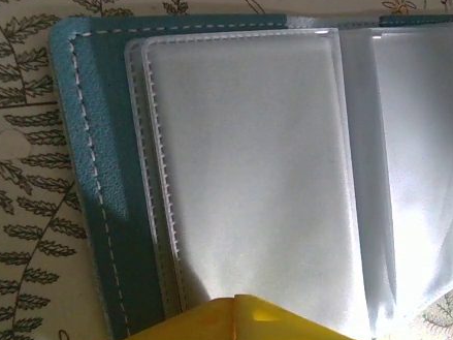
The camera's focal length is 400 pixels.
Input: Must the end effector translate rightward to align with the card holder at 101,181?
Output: no
